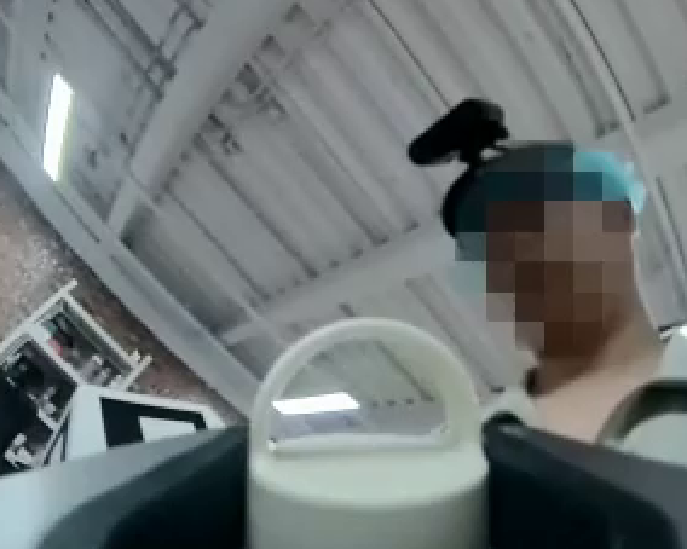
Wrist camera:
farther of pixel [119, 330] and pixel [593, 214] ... Pixel [119, 330].
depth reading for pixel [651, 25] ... 99 cm.
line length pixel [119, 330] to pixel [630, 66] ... 426 cm.
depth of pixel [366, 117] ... 179 cm.
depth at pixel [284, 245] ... 268 cm.
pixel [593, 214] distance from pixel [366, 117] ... 171 cm.
